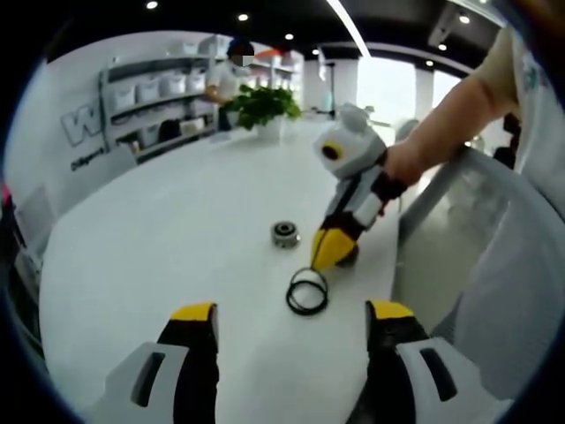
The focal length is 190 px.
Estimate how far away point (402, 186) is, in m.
0.213
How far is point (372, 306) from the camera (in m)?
0.096
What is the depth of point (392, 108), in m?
3.799
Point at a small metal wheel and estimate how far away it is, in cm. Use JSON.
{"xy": [285, 236], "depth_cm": 25.8}
